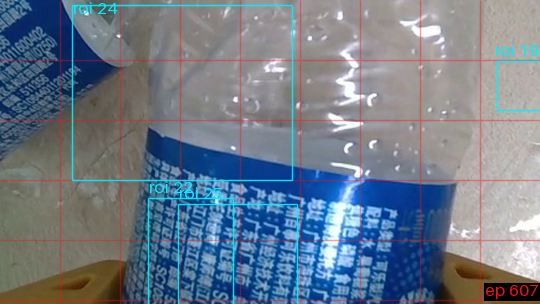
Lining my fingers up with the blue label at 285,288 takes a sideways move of 0.002 m to the right.
